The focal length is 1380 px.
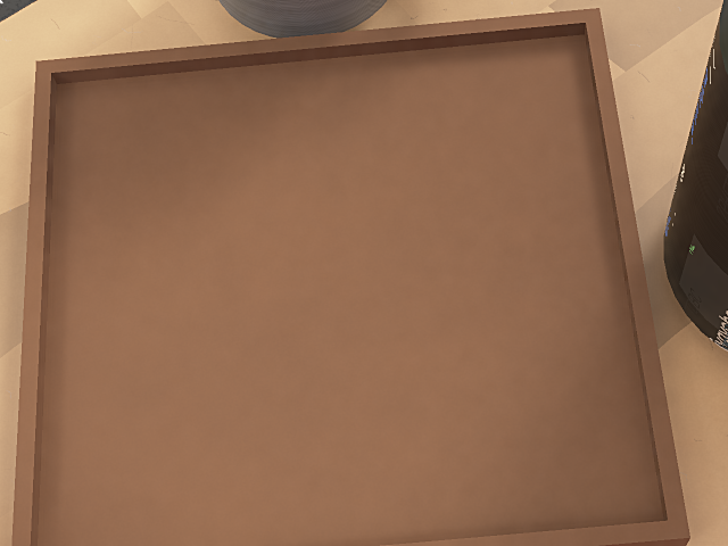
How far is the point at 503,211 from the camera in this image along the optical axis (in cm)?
48.8

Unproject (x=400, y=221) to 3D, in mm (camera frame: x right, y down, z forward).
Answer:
(13, -18, 490)

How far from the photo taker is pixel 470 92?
1.678 feet

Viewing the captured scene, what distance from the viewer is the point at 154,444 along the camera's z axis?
0.460 meters

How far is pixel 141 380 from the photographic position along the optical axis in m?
0.471

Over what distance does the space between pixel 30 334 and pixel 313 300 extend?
9.7 centimetres

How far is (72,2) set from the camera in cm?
54.7

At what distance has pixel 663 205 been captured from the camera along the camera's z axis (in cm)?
48.8

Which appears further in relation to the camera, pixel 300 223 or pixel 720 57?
pixel 300 223

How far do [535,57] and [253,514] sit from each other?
0.201 meters

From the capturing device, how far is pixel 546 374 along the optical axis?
460 millimetres

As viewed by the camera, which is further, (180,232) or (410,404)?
(180,232)

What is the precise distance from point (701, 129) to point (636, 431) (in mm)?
109

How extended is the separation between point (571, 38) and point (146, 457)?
221 millimetres

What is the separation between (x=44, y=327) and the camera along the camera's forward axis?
18.90 inches

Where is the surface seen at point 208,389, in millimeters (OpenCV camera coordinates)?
(-53, 39, 467)

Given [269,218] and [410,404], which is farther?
[269,218]
